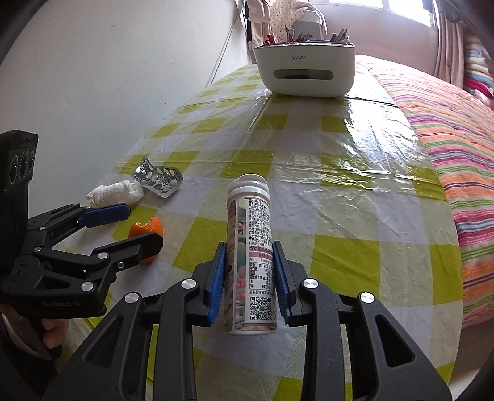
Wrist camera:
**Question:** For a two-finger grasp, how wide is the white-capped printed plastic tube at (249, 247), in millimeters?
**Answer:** 25 millimeters.

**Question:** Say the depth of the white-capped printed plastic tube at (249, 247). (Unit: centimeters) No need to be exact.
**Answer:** 10 centimeters.

